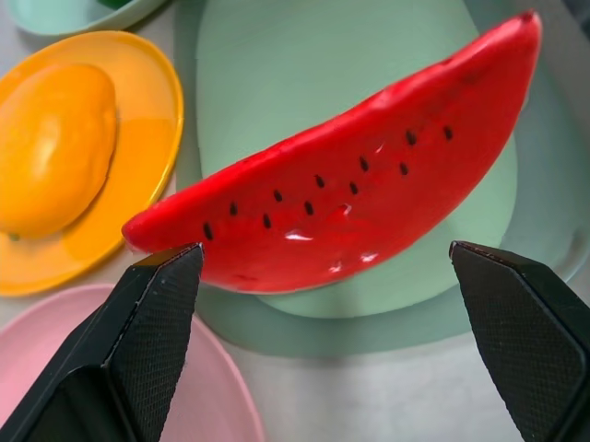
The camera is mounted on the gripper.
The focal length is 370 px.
What's the depth of point (310, 168) in this frame?
Answer: Approx. 0.12 meters.
At what distance from the camera does point (118, 97) appear?
Answer: Approx. 0.26 meters.
Roughly how far is point (118, 97) from point (273, 366) in the actual scene?
Answer: Approx. 0.22 meters.
the depth at point (409, 339)?
Answer: Approx. 0.16 meters.
Determine whether point (473, 94) is positioned farther from the camera than point (548, 254). Return a boolean.
Answer: False
From the camera, how far is point (273, 366)?
Answer: Approx. 0.17 meters.
